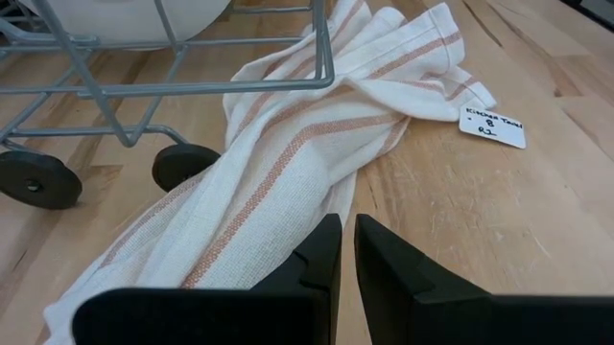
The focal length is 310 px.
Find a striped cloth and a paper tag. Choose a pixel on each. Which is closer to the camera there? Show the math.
Striped cloth: at (223, 229), depth ≈ 14.5 cm
Paper tag: at (483, 124), depth ≈ 24.4 cm
Comparison: 14.5 < 24.4
Closer: striped cloth
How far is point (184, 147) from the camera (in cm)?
18.1
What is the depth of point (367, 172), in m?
0.217
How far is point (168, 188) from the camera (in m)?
0.195
